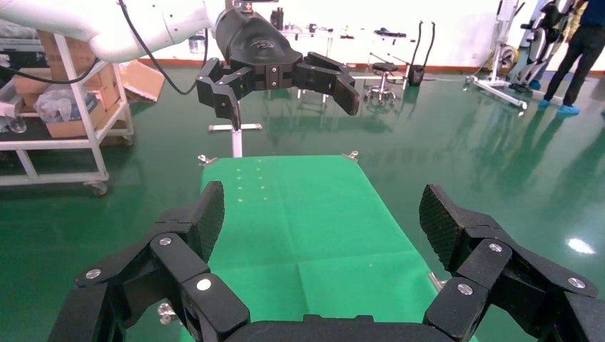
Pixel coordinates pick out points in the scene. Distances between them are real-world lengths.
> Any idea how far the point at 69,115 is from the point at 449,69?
177.1 in.
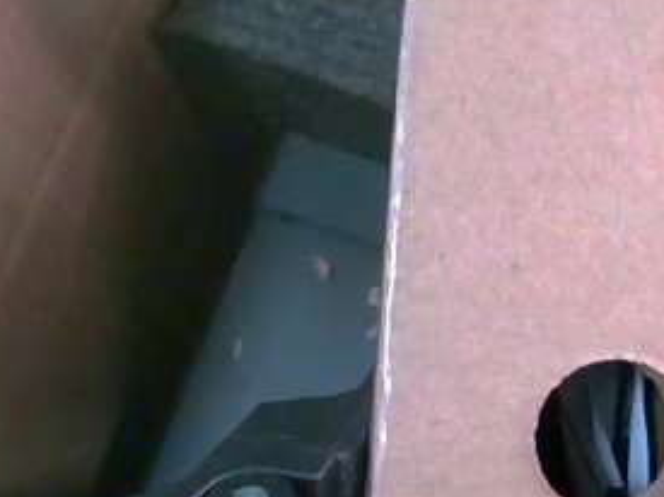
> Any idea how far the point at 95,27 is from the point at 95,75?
0.8 in.
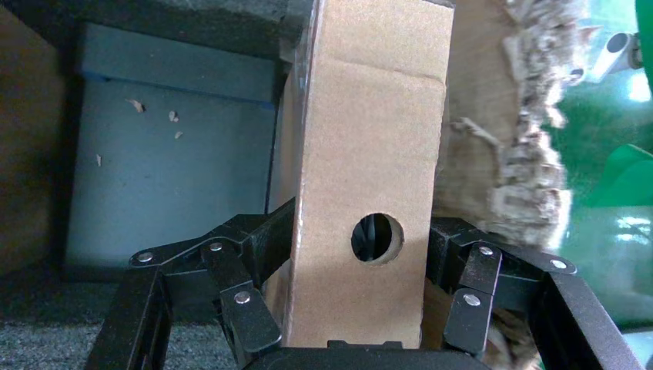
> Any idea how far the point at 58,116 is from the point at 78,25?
3.3 in.
